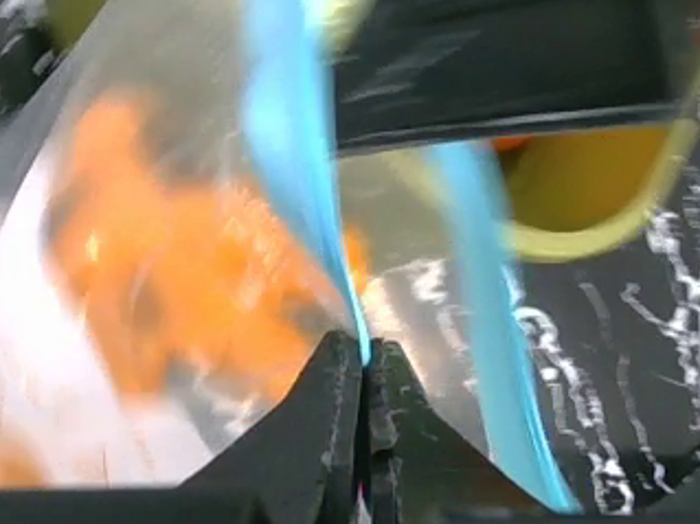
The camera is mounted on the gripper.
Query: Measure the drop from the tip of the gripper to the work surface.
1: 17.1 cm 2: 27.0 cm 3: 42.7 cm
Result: 2
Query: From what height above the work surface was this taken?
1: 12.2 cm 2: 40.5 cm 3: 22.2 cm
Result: 2
